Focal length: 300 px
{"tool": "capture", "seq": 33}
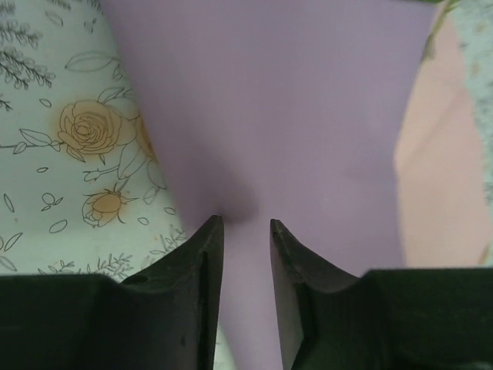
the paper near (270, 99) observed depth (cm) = 19.6
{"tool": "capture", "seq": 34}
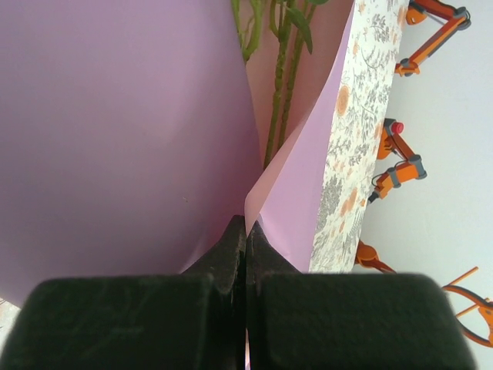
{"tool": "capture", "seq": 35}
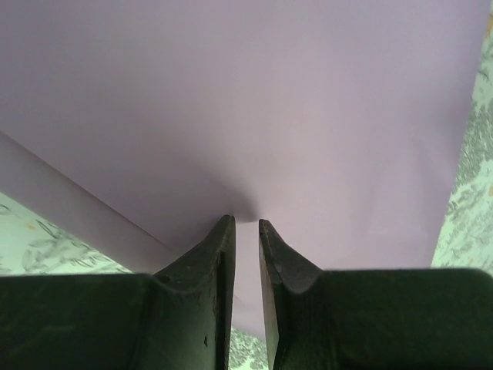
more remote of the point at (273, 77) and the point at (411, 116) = point at (411, 116)
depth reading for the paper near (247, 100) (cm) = 14.5
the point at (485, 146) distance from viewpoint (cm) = 30.0
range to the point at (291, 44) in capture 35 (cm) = 14.9
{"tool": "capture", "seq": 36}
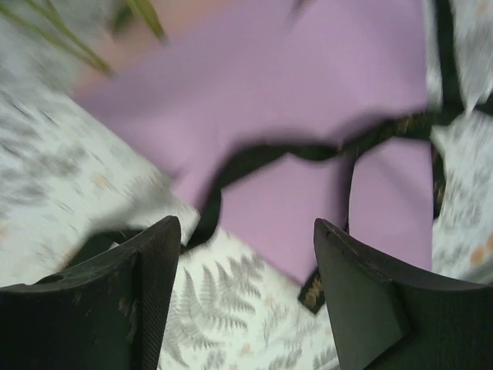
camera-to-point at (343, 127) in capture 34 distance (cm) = 42.1
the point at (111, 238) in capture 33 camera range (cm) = 15.6
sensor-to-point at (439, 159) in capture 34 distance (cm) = 62.3
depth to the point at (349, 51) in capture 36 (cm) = 27.2
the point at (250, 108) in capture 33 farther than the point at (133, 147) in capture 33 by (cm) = 3.2
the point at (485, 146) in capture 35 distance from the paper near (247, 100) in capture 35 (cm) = 28.7
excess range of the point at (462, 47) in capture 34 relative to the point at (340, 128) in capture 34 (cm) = 15.3
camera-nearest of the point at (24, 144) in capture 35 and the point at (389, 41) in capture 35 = point at (24, 144) in capture 35
